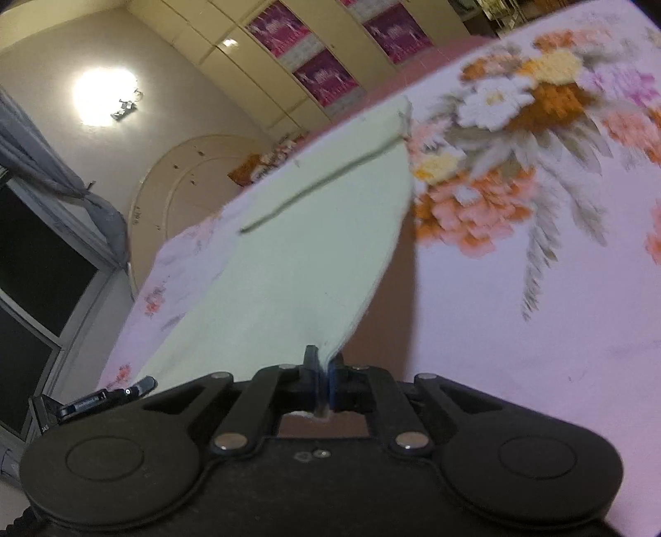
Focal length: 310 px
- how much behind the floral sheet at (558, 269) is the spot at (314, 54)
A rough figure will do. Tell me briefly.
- Roughly 1.91 m farther from the camera.
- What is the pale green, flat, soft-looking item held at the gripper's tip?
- A piece of cloth
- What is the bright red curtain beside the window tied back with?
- The curtain beside the window is grey-blue, not bright red.
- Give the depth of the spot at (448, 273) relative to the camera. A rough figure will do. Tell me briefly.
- 0.22 m from the camera.
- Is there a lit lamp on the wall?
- Yes, there is.
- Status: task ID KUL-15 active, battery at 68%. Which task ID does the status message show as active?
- The active task ID is KUL-15.
